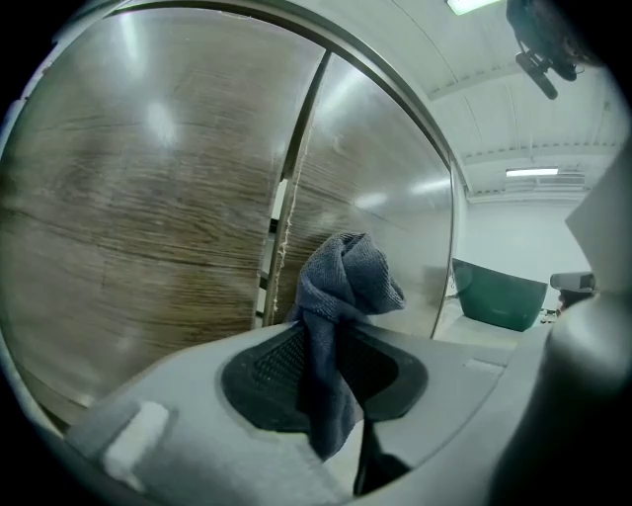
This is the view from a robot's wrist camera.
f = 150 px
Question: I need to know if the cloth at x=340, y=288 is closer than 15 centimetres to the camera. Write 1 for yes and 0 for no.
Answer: 1

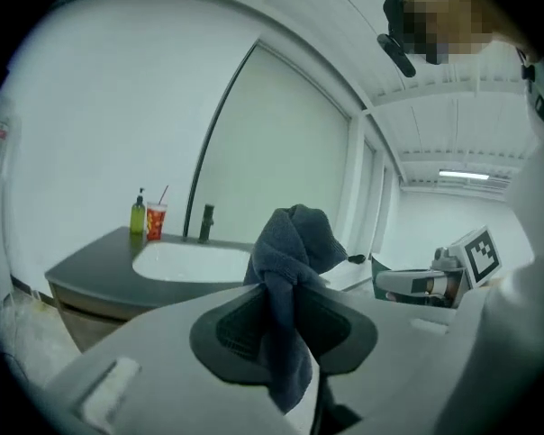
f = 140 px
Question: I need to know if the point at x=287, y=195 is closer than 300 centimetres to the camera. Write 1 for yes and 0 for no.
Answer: 1

